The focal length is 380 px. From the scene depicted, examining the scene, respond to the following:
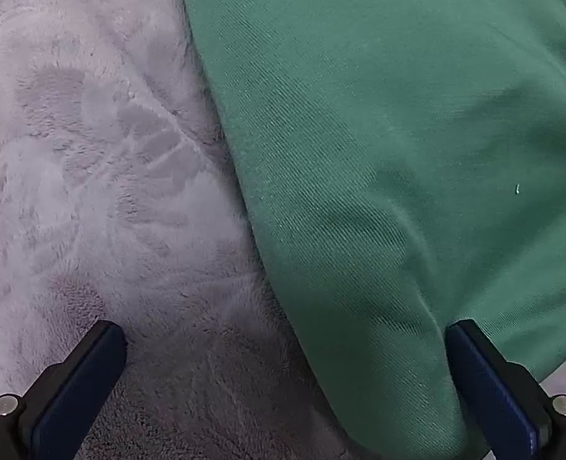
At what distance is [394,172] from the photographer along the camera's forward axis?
0.091 m

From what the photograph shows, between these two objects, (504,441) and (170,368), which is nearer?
(504,441)

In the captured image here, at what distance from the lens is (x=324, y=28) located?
0.305 ft

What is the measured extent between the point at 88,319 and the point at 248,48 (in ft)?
0.273

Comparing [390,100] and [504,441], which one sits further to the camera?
[390,100]

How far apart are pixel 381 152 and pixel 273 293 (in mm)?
47

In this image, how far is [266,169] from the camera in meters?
0.090

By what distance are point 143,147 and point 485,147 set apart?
0.347ft

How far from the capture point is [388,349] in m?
0.085

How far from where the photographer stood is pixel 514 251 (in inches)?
4.48

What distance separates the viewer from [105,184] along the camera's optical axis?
0.101 m

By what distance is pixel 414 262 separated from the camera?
91 mm

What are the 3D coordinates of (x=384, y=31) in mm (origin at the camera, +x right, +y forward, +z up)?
(29, 98, 57)

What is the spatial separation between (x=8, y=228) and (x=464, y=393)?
5.39 inches

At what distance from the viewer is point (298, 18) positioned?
0.092m

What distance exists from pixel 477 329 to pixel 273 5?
10.6 cm

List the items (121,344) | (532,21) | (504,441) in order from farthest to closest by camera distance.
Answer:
(532,21)
(121,344)
(504,441)

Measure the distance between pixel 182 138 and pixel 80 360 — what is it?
68 millimetres

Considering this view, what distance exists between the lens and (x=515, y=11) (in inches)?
4.79

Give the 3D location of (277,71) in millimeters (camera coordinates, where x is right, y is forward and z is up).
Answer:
(-1, 89, 39)

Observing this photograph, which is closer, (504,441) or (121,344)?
(504,441)

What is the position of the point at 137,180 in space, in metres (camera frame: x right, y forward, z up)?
(-0.042, 0.103, 0.014)

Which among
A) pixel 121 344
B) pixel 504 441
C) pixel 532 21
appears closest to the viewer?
pixel 504 441
